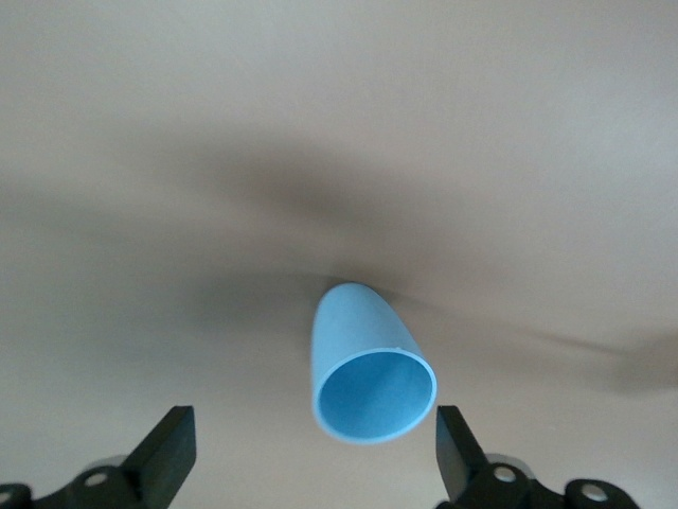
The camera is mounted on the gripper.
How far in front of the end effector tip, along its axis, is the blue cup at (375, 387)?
5.1 inches

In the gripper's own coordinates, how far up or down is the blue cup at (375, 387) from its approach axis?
1.7 inches down

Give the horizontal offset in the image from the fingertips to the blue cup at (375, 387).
1.3 inches to the right

